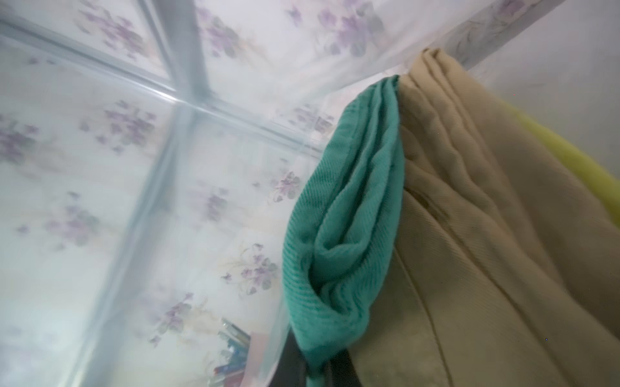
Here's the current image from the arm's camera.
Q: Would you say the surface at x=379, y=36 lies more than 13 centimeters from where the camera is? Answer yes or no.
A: yes
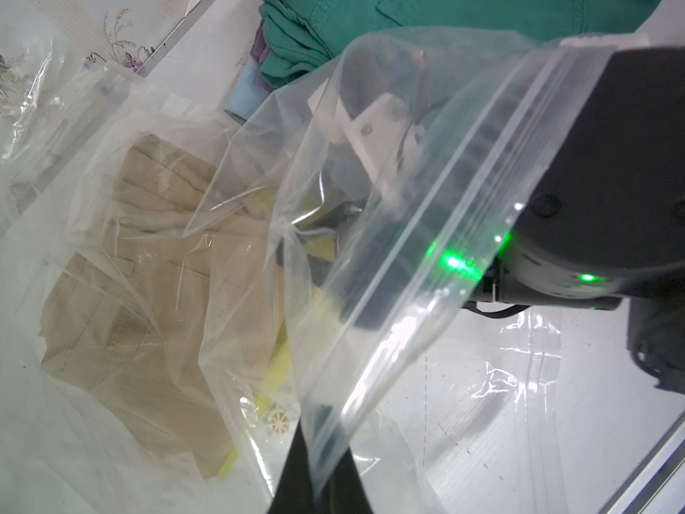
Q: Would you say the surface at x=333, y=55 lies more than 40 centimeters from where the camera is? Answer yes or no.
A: no
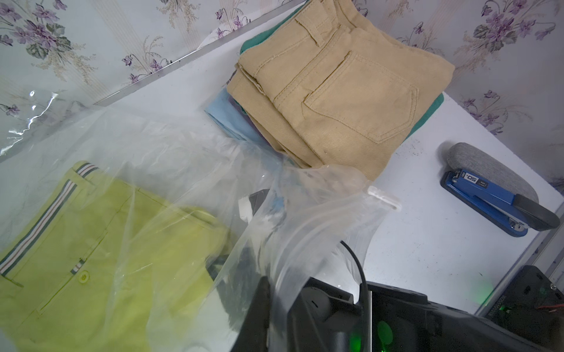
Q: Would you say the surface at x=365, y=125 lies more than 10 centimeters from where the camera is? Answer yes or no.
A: yes
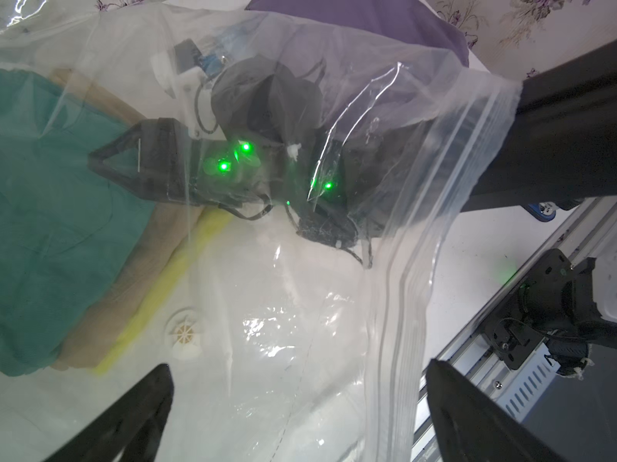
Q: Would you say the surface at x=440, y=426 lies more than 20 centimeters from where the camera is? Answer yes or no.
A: no
